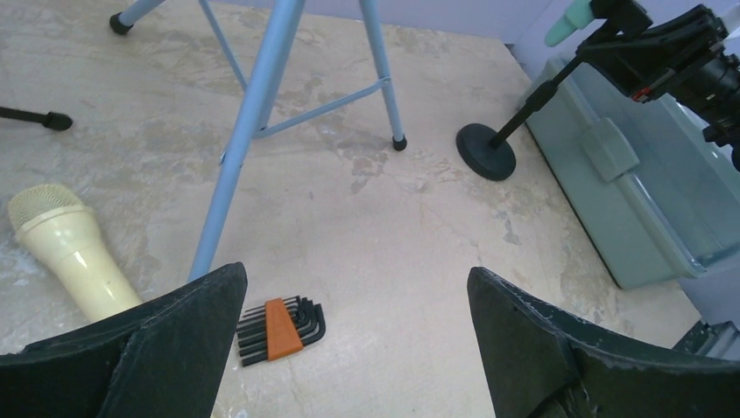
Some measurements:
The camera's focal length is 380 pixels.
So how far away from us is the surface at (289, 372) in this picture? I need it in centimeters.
33 centimeters
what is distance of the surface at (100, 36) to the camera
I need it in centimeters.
42 centimeters
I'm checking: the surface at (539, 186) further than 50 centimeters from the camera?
yes
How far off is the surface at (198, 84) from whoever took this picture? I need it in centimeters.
45 centimeters
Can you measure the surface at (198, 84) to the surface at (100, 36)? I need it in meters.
0.11 meters
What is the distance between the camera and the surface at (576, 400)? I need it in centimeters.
7 centimeters
